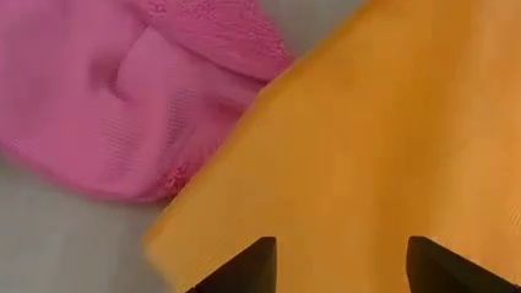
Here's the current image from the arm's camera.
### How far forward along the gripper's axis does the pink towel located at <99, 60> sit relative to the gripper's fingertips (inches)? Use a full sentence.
Along where the gripper points, the separation between its tips and the pink towel located at <99, 60> is 3.9 inches.

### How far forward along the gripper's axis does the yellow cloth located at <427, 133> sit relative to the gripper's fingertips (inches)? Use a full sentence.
Along where the gripper points, the separation between its tips and the yellow cloth located at <427, 133> is 2.8 inches.

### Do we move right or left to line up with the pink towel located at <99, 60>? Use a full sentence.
In this image, the pink towel located at <99, 60> sits on the gripper's left.

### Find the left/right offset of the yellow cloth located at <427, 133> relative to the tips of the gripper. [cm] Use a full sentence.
The left/right displacement of the yellow cloth located at <427, 133> relative to the tool tip is 3.8 centimetres right.

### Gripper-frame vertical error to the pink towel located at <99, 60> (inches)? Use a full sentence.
The TCP, moving up or down in the gripper's frame to center on the pink towel located at <99, 60>, needs to go 1.7 inches up.

